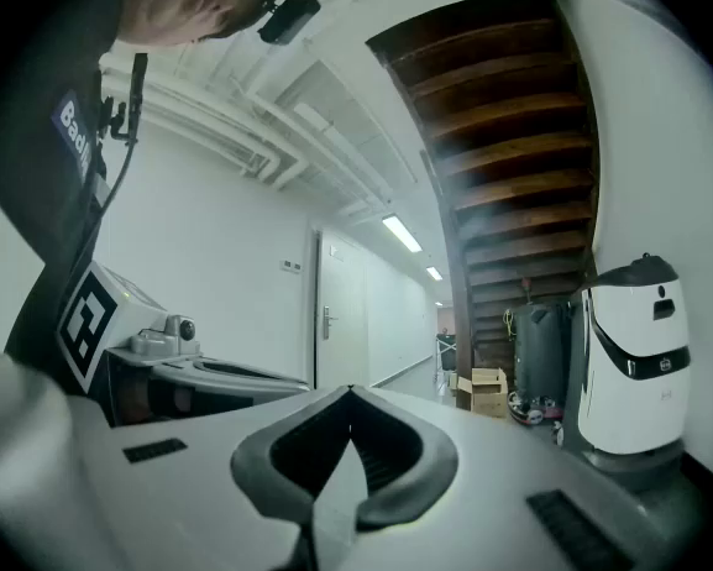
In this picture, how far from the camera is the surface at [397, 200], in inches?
93.5 inches
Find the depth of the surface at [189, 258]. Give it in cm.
101.5 centimetres
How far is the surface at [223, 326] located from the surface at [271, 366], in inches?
20.1 inches
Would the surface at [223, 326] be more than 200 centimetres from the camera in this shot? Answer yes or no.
no
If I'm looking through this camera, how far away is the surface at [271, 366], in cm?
138.1 centimetres
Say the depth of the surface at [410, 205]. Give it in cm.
245.5 centimetres
